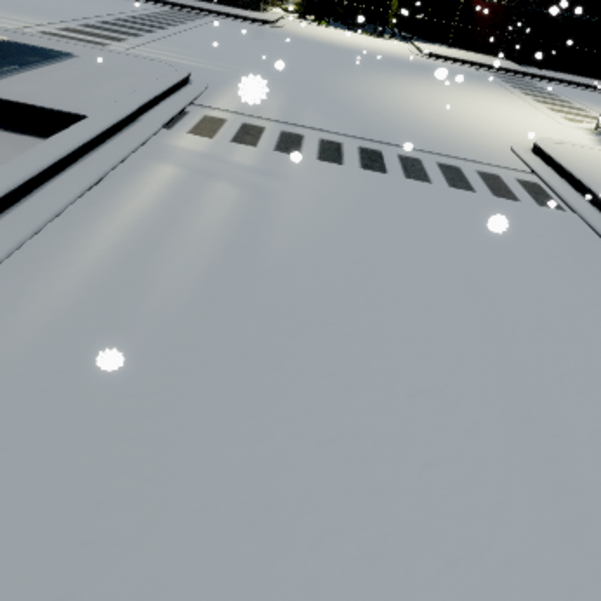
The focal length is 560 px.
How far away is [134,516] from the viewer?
2896 millimetres

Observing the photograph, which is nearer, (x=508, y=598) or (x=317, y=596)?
(x=317, y=596)

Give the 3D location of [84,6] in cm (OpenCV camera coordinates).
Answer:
(-829, -1127, 1937)

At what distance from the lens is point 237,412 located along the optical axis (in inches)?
144

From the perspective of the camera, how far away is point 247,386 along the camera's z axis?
3.87 metres

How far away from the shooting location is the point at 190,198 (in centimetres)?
625

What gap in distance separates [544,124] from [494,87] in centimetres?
589

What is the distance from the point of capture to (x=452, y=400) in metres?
4.21

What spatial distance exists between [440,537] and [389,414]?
0.87m

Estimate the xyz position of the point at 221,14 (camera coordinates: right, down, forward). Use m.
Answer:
(-3.81, -13.75, 24.77)

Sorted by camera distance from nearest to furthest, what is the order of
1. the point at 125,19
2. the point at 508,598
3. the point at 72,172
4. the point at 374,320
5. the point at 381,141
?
1. the point at 508,598
2. the point at 374,320
3. the point at 72,172
4. the point at 381,141
5. the point at 125,19

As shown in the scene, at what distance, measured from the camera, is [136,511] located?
9.58 feet

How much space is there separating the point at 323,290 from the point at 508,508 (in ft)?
7.51

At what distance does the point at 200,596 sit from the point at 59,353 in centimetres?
183

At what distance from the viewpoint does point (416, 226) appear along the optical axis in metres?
6.92

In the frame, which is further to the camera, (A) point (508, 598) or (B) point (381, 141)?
(B) point (381, 141)

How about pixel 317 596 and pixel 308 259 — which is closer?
pixel 317 596

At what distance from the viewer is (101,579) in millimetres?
2621

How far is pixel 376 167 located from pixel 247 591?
712 centimetres

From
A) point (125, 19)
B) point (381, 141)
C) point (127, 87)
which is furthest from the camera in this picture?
point (125, 19)

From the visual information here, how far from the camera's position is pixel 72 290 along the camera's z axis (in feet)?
14.1

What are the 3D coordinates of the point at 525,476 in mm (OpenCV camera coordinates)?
(1382, 1055, 3759)

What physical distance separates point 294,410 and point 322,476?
1.70ft
